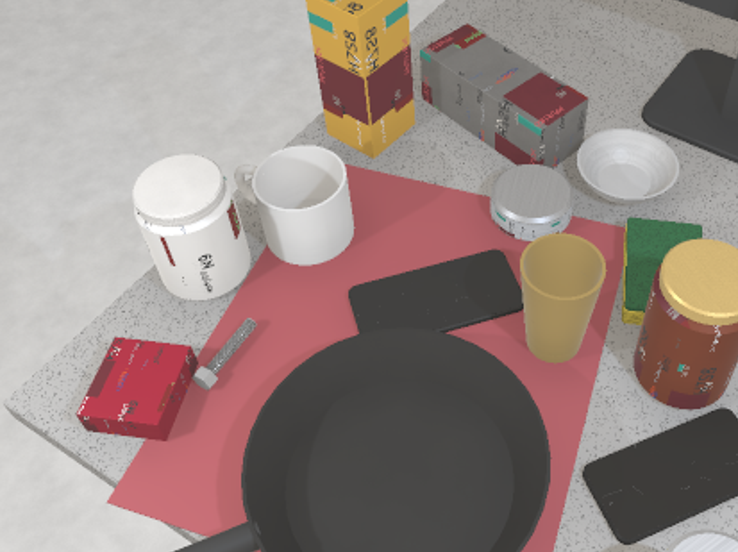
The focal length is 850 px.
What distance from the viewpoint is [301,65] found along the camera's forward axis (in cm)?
244.5

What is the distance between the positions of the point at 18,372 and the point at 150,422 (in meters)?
1.25

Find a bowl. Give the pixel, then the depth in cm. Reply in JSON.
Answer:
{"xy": [628, 165], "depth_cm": 91.2}

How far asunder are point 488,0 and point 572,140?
321mm

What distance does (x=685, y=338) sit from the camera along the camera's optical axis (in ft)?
2.13

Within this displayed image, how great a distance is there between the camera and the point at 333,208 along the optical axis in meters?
0.82

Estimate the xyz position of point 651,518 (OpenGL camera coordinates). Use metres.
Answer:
(0.222, -0.190, -0.667)

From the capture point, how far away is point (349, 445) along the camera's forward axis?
29.00 inches

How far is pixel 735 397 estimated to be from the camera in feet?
2.40

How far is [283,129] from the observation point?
2.28 metres

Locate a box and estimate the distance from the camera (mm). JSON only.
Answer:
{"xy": [363, 56], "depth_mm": 846}

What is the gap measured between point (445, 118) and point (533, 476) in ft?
1.53

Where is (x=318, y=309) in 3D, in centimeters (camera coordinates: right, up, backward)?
(-4.7, -3.1, -83.2)

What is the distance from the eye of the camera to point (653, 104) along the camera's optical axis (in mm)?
961

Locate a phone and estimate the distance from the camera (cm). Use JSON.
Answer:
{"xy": [440, 295], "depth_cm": 81.9}

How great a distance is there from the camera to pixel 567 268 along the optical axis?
74.5cm

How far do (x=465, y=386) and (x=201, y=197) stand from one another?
0.938 feet
